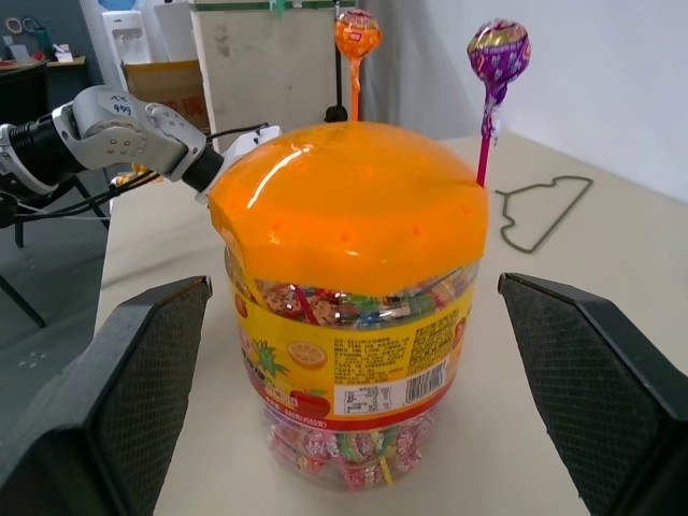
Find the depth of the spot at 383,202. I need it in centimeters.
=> around 18.1 cm
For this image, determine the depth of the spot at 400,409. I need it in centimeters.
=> around 23.0 cm
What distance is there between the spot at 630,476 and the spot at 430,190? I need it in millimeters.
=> around 144 mm
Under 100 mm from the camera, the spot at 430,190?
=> no
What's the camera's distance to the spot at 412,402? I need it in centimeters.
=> around 23.1 cm
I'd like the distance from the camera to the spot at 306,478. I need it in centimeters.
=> around 29.1 cm
